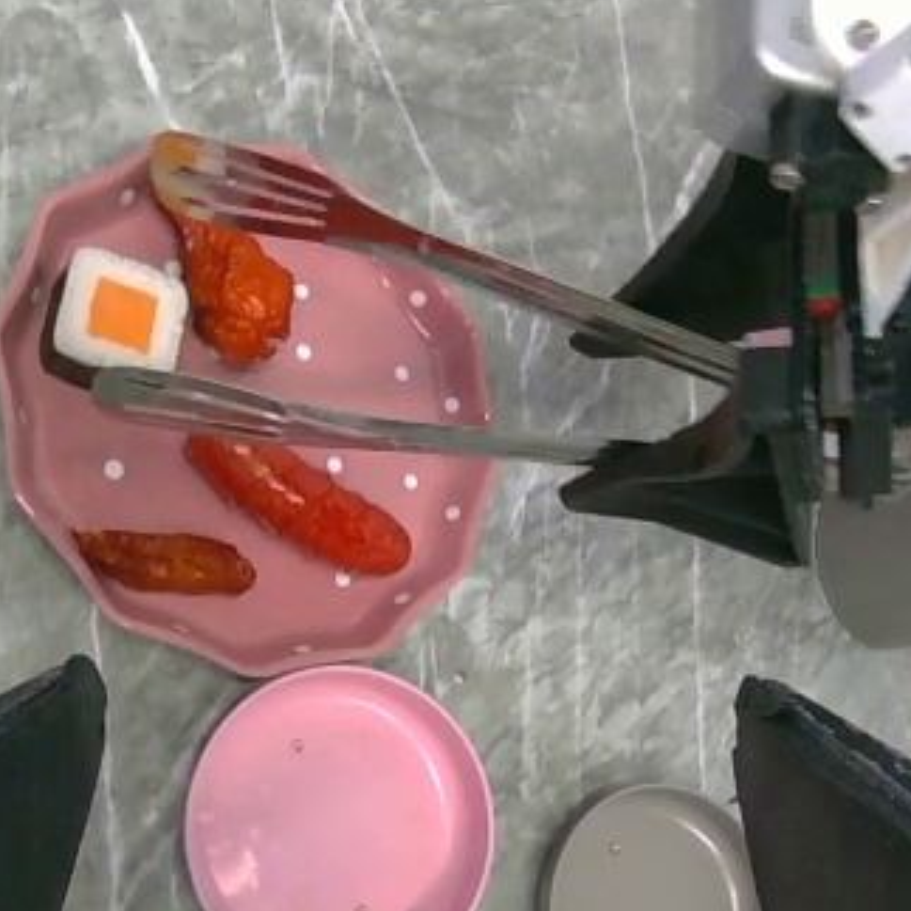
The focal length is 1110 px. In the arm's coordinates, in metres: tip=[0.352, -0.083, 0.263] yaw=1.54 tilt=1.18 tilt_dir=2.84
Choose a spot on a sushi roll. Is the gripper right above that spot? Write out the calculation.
Sushi roll: pixel (119, 311)
Where the gripper would land: (9, 754)
Error right in the image ≈ 0.013 m
Error up in the image ≈ 0.142 m
Image right, in the arm's axes = (cos(yaw), sin(yaw)) = (cos(1.54), sin(1.54)) = (0.031, 1.000)
Image up, in the arm's axes = (-sin(yaw), cos(yaw)) = (-1.000, 0.031)
Move = error right × image right + error up × image up = 0.013 × (0.031, 1.000) + 0.142 × (-1.000, 0.031) = (-0.142, 0.017) m
Goal = tip + move = (0.352, -0.083) + (-0.142, 0.017) = (0.210, -0.066) m
Distance to move = √((-0.142)² + 0.017²) = 0.143 m
Lined up (within 0.02 m)? 0.143 ≥ 0.02, so no
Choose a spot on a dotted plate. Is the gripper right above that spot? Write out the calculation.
Dotted plate: pixel (384, 345)
Where the gripper would land: (9, 754)
Error right in the image ≈ 0.125 m
Error up in the image ≈ 0.167 m
Image right, in the arm's axes = (cos(yaw), sin(yaw)) = (cos(1.54), sin(1.54)) = (0.031, 1.000)
Image up, in the arm's axes = (-sin(yaw), cos(yaw)) = (-1.000, 0.031)
Move = error right × image right + error up × image up = 0.125 × (0.031, 1.000) + 0.167 × (-1.000, 0.031) = (-0.163, 0.130) m
Goal = tip + move = (0.352, -0.083) + (-0.163, 0.130) = (0.189, 0.047) m
Distance to move = √((-0.163)² + 0.130²) = 0.208 m
Lined up (within 0.02 m)? 0.208 ≥ 0.02, so no
